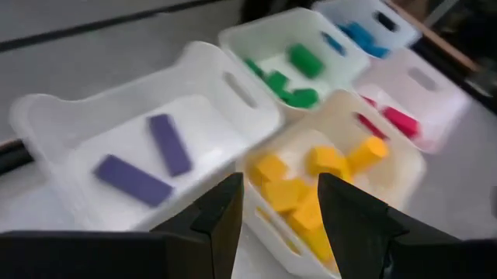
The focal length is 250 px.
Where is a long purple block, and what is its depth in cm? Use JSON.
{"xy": [116, 171], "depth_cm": 26.0}
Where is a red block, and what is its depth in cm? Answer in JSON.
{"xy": [406, 123], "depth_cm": 39.2}
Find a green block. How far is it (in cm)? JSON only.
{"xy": [303, 59], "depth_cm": 42.0}
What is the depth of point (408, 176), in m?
0.285
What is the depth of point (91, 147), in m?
0.272
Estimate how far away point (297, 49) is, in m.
0.421
